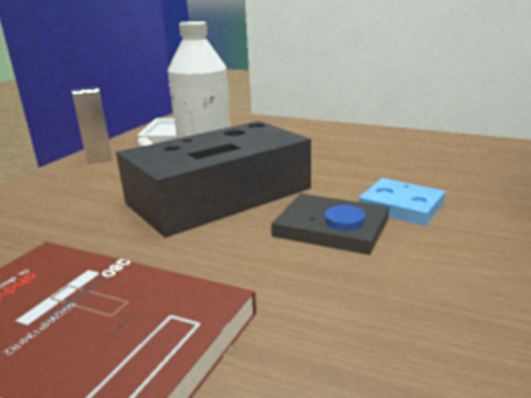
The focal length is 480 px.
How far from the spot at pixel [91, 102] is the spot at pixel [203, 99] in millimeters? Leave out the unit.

149

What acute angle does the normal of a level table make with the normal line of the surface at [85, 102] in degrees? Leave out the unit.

90

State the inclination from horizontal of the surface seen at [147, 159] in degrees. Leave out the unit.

0

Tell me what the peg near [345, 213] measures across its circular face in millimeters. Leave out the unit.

36

